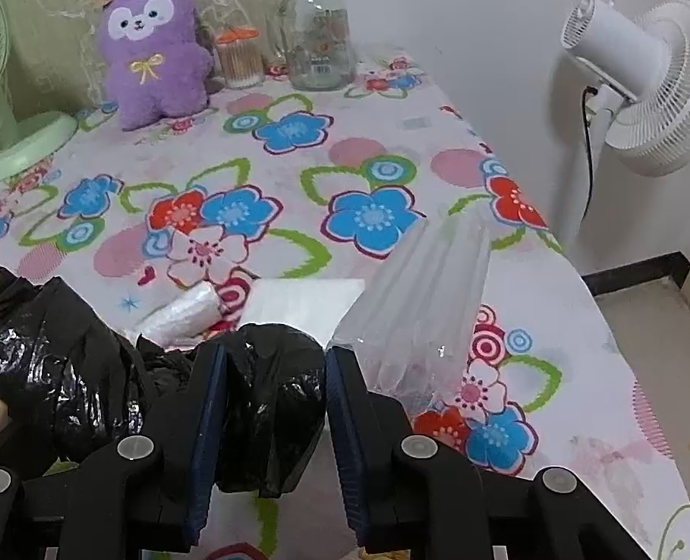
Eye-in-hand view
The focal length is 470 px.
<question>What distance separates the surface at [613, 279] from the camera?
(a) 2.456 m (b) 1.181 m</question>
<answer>b</answer>
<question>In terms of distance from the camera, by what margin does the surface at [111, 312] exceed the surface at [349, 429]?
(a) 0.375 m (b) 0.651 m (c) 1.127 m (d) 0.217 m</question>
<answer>d</answer>
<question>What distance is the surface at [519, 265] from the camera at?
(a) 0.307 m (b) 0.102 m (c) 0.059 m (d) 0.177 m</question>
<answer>a</answer>
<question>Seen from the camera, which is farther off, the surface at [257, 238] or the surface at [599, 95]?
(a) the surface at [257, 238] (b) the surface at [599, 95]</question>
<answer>b</answer>
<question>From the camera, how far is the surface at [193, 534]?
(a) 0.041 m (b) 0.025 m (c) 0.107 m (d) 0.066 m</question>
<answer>d</answer>
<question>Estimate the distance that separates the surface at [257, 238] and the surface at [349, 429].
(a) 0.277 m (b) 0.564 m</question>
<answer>a</answer>
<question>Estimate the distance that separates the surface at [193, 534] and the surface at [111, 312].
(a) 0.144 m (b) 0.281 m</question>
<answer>b</answer>
